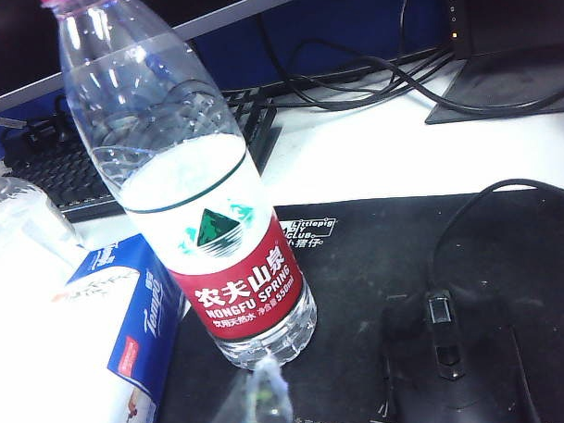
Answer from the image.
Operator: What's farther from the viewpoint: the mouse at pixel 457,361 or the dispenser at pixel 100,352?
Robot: The dispenser
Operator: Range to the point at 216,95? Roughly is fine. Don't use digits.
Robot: Seven inches
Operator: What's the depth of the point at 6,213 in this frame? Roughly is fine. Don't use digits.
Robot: Sixteen inches
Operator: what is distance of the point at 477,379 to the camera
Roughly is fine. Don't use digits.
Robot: Seven inches
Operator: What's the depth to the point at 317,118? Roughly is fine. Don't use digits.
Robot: Twenty inches
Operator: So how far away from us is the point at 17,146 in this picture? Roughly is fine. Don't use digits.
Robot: Twenty-six inches
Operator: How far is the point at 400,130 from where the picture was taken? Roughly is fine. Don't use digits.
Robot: Sixteen inches
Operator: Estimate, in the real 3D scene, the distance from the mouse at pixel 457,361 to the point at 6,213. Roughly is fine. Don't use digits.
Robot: Sixteen inches
